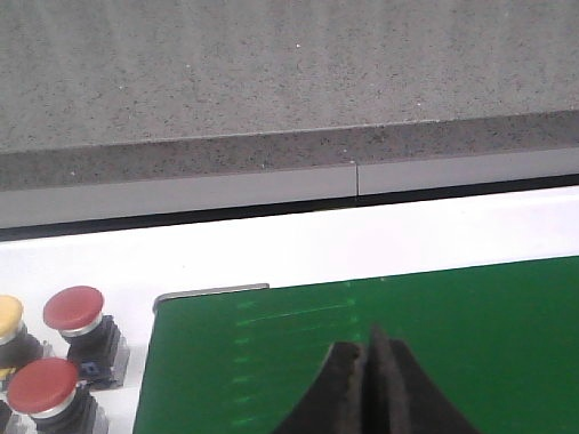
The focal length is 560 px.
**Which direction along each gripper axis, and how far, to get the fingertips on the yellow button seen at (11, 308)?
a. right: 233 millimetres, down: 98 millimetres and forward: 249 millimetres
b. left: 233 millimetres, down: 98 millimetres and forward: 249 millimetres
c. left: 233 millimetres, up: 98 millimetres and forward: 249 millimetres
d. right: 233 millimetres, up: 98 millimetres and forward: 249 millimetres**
b. left: 233 millimetres, down: 98 millimetres and forward: 249 millimetres

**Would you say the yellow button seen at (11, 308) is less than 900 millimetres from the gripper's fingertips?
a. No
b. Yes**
b. Yes

